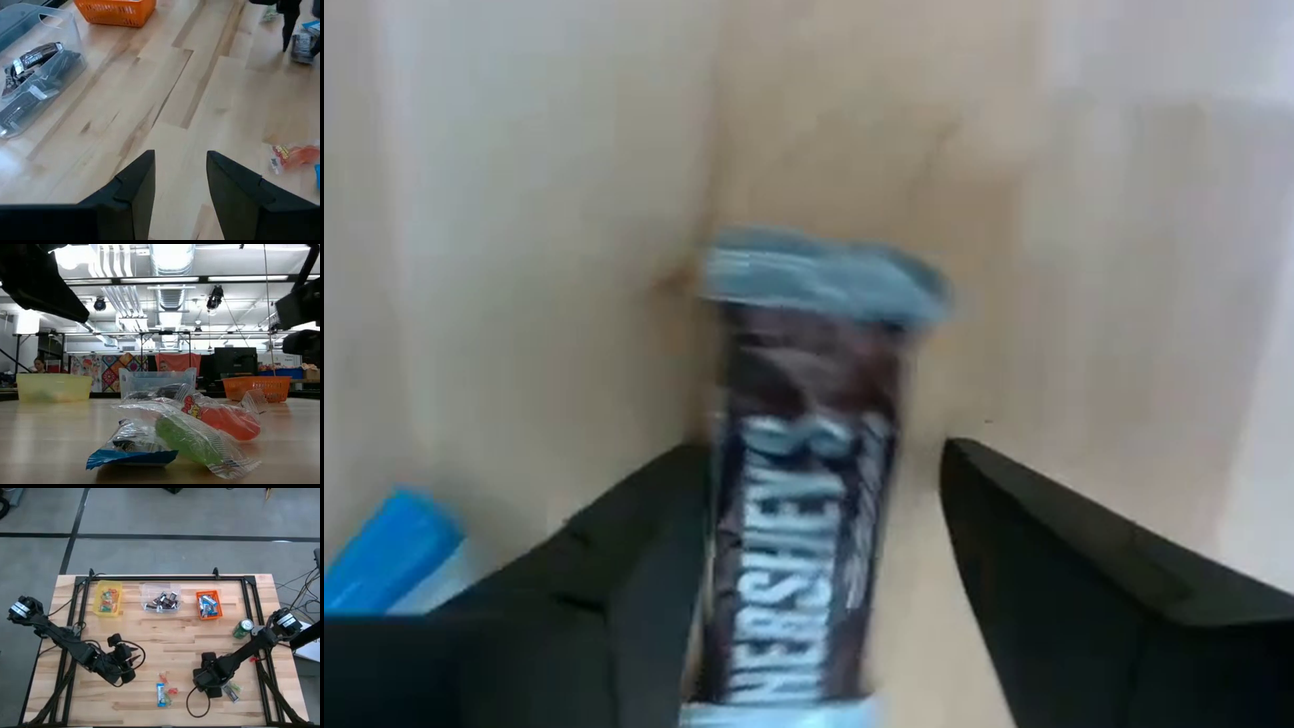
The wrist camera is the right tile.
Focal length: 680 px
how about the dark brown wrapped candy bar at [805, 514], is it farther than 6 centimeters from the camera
yes
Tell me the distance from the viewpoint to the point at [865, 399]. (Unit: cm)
approx. 8.6 centimeters
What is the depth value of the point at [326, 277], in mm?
approx. 90 millimeters
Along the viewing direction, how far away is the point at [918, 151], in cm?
approx. 9.5 centimeters
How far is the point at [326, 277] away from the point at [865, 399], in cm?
approx. 7.5 centimeters
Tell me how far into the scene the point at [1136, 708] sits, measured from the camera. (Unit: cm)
approx. 6.4 centimeters
